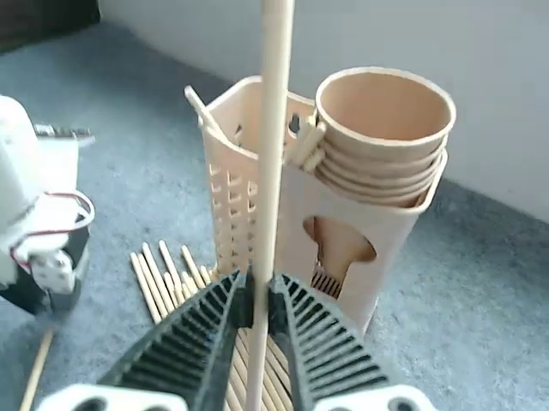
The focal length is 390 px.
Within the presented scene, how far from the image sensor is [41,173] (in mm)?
215

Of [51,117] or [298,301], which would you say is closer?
[298,301]

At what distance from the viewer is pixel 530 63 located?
364 mm

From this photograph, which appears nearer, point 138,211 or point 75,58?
point 138,211

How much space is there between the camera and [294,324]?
0.099 meters

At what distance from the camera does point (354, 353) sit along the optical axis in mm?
89

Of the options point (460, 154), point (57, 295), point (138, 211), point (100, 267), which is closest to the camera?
point (57, 295)

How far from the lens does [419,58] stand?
1.379 feet

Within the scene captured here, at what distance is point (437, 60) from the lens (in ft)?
1.350

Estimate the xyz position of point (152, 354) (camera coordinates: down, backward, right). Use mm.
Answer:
(33, -85, -29)

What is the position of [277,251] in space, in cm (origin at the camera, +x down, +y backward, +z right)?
(3.3, -28.2, -0.5)

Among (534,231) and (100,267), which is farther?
(534,231)

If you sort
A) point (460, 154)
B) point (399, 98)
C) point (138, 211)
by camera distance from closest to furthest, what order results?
point (399, 98) → point (138, 211) → point (460, 154)

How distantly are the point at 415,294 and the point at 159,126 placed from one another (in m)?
0.368

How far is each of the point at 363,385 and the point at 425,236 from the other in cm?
35.5

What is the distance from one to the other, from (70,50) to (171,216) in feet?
1.348

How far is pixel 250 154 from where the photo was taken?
23.0cm

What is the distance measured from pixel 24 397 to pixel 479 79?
0.484 m

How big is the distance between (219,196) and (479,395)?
0.251 metres

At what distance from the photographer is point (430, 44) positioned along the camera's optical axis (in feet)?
1.333

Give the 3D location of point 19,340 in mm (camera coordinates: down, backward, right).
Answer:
(104, -299, -205)

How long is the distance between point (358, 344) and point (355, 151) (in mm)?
118

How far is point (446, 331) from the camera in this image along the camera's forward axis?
0.335 metres
